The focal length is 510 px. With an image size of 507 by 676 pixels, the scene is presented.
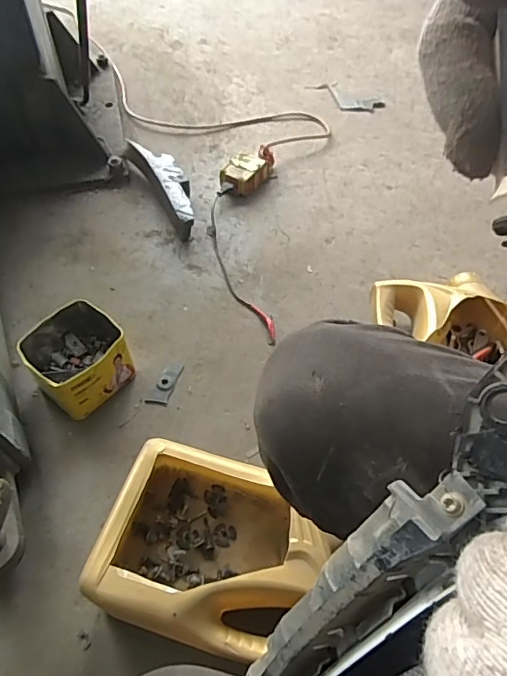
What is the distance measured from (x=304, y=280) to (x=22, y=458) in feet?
1.804

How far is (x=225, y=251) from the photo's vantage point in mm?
965

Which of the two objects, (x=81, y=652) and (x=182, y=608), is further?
(x=81, y=652)

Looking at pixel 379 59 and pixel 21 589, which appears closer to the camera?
pixel 21 589

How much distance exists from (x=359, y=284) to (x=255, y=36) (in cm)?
93.8

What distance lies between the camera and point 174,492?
0.663m

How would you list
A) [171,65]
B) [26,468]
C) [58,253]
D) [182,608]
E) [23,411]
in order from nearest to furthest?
[182,608] < [26,468] < [23,411] < [58,253] < [171,65]

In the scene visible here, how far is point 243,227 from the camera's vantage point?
100.7 centimetres

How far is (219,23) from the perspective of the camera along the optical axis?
153.9 cm

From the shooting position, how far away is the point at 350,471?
0.266 metres

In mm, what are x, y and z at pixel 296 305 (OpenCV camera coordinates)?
(72, -52, 888)

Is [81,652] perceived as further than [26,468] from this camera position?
No

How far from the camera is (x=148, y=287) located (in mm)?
907

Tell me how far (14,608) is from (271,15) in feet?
5.297

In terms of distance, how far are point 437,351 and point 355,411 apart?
65 mm

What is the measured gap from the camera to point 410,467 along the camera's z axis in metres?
0.257

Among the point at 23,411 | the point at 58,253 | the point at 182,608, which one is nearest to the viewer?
the point at 182,608

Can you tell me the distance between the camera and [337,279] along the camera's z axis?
3.038 feet

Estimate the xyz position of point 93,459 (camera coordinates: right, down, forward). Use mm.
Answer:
(-229, 175, 696)

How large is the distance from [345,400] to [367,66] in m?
1.357

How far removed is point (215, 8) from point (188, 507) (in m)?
1.507

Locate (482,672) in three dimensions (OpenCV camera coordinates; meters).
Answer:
(0.051, 0.074, 0.107)

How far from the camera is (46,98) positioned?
1.031 meters
